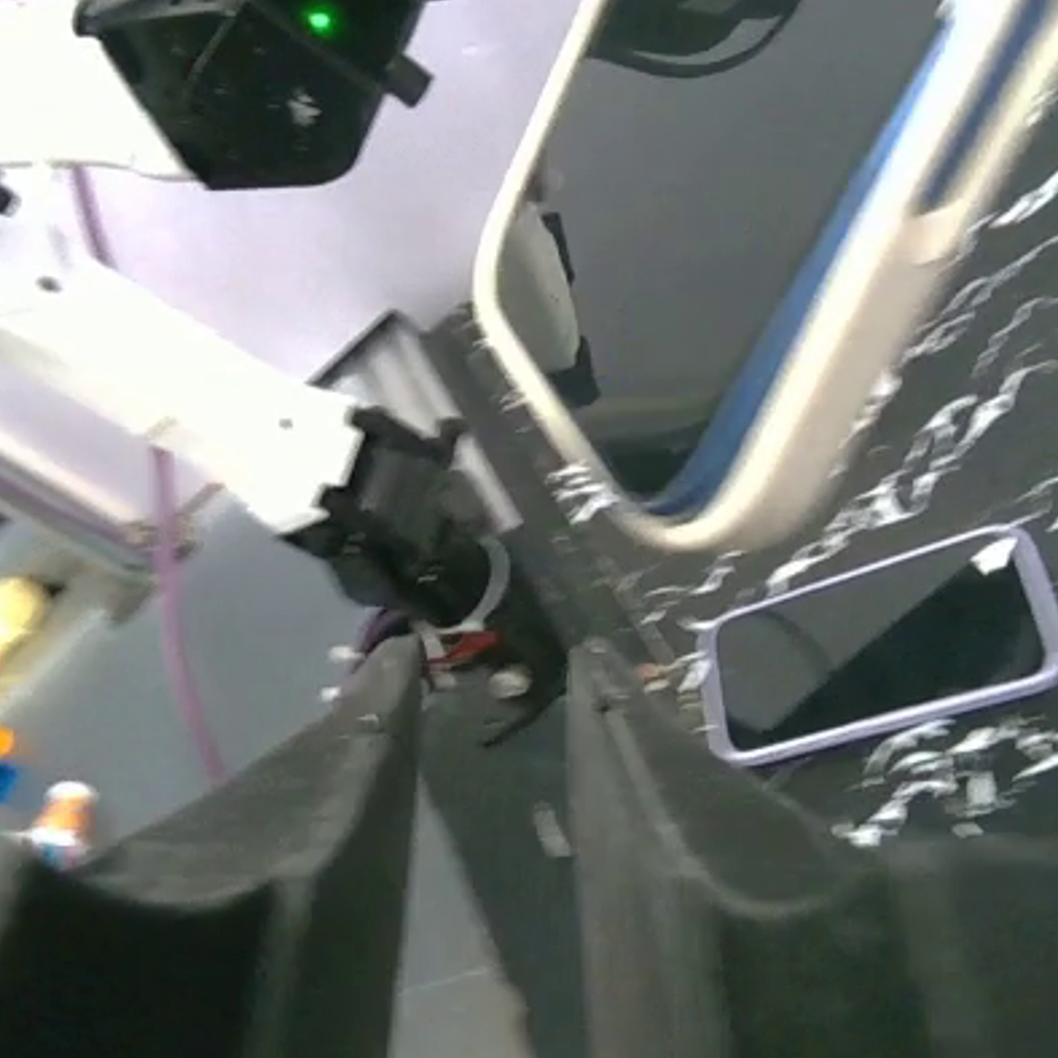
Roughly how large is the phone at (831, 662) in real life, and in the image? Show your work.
True size ≈ 16.1 cm
Opposite edges: (703, 699), (1057, 598)
Apparent size = √((1057 - 703)² + (699 - 598)²) = 368 px
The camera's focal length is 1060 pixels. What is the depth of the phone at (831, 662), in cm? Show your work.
Depth = focal length · true size / apparent size = 1060 · 16.1 / 368 = 46.4 cm
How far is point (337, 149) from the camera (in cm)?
26.9
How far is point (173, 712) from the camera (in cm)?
77.0
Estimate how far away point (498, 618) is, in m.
0.60
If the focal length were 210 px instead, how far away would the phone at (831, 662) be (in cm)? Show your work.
Depth = focal length · true size / apparent size = 210 · 16.1 / 368 = 9.2 cm
